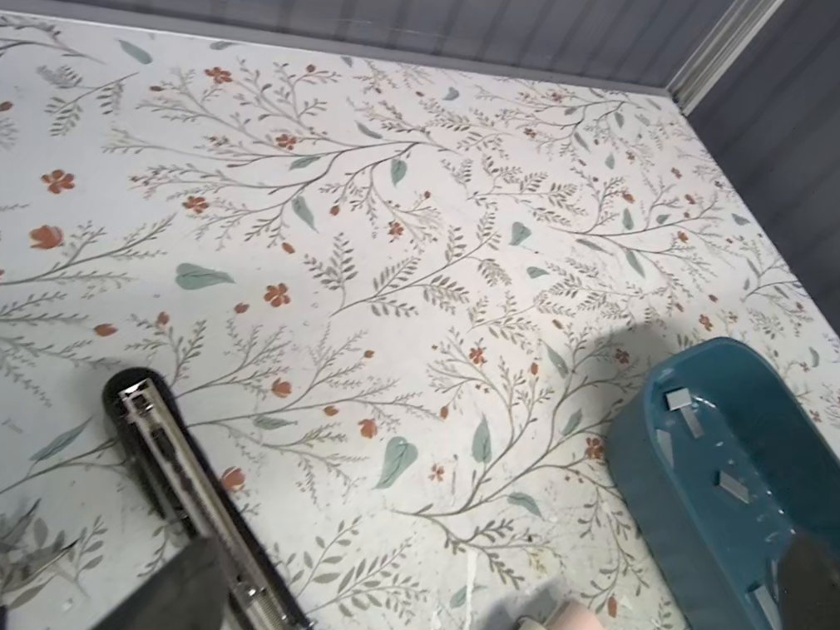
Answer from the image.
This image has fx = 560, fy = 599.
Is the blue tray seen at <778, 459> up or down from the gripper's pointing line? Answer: down
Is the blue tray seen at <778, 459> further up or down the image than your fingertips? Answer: up
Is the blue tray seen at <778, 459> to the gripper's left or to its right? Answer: right
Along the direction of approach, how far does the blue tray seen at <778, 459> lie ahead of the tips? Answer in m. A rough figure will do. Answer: 0.27 metres
